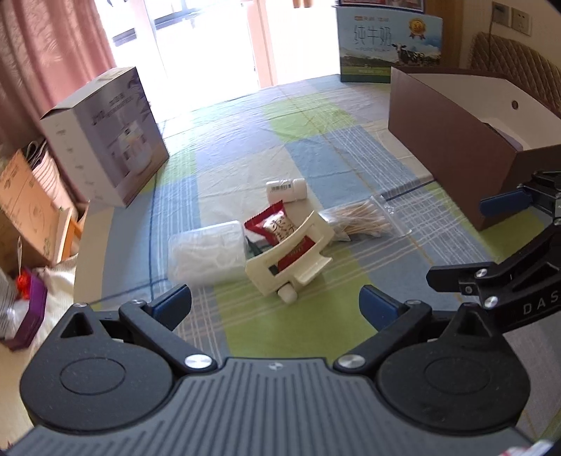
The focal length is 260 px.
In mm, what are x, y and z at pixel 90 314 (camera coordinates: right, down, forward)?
(-69, 34, 75)

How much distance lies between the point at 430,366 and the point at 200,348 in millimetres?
207

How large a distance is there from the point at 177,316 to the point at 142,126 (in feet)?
1.112

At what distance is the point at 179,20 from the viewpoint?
1.080 metres

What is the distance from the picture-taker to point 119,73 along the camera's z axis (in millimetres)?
281

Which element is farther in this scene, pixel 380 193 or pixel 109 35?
pixel 109 35

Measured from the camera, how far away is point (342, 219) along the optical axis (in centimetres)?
25.5

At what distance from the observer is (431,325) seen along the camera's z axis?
0.080 meters

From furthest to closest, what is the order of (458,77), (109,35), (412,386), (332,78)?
(109,35)
(332,78)
(458,77)
(412,386)

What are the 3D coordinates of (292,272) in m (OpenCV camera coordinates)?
(0.015, 0.041, 0.218)

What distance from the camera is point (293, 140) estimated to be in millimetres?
408

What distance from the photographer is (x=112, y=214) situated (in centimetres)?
34.8

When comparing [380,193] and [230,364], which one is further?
[380,193]

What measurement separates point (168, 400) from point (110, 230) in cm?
35.6

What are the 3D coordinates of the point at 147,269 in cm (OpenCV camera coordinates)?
(-14.8, 5.4, 27.5)

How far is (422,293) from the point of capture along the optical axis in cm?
21.4

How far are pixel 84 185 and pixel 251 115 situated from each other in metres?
0.338

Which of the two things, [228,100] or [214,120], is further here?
[228,100]

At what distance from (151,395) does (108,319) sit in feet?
0.169

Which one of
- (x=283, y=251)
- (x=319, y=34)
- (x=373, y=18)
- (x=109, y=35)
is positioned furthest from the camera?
(x=319, y=34)

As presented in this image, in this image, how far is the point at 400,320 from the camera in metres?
0.079

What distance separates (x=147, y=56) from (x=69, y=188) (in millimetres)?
885

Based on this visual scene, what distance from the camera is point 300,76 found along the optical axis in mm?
1539
